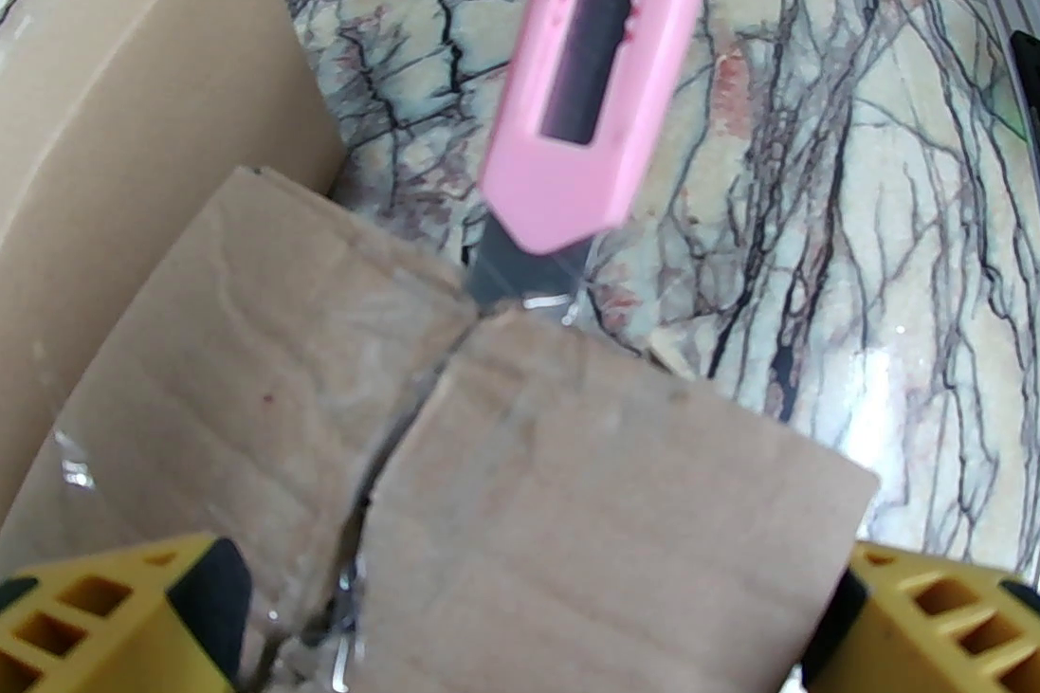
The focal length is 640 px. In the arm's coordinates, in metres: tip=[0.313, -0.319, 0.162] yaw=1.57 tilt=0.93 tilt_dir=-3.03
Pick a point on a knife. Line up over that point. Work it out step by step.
Knife: at (594, 118)
Where the gripper would land: (486, 562)
Error right in the picture ~ 0.021 m
Error up in the picture ~ 0.064 m
Picture right, in the arm's axes = (cos(yaw), sin(yaw)) = (cos(1.57), sin(1.57)) = (0.001, 1.000)
Picture up, in the arm's axes = (-sin(yaw), cos(yaw)) = (-1.000, 0.001)
Move = error right * picture right + error up * picture up = 0.021 * (0.001, 1.000) + 0.064 * (-1.000, 0.001) = (-0.064, 0.021) m
New position = tip + move = (0.313, -0.319) + (-0.064, 0.021) = (0.249, -0.298) m
Distance to move = sqrt((-0.064)**2 + 0.021**2) = 0.067 m
Lined up to begin with (within 0.02 m)? 0.067 >= 0.02, so no
